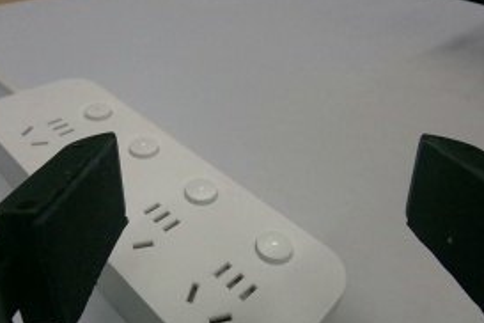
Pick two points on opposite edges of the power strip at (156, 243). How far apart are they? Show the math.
Physical size: about 7.4 cm
Opposite edges: (114, 304), (211, 167)
Size in pixels = sqrt((211 - 114)^2 + (304 - 167)^2) = 168 px
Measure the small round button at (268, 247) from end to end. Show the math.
Physical size: about 1.4 cm
Opposite edges: (256, 247), (291, 247)
Size in pixels = 291 - 256 = 35 px
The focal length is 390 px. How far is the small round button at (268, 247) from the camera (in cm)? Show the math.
Distance = focal length * physical size / size in pixels = 390 * 1.4 / 35 = 15.6 cm
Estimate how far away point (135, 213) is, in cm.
16.0
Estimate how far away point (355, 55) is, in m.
0.39
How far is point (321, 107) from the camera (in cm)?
30.4
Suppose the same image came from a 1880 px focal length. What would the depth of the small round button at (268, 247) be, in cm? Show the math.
Distance = focal length * physical size / size in pixels = 1880 * 1.4 / 35 = 75.2 cm
